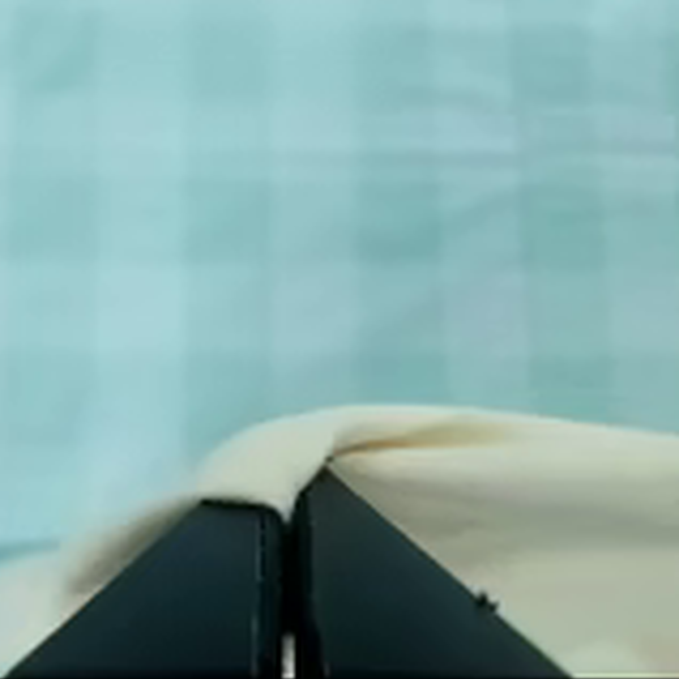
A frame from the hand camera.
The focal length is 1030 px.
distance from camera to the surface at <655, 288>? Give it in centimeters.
Depth: 48cm.
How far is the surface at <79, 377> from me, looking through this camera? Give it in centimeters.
44cm.
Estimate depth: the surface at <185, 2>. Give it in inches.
Around 19in.
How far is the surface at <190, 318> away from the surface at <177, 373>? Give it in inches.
About 1in.
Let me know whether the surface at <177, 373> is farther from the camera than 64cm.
nope
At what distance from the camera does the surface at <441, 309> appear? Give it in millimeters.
462mm or so.
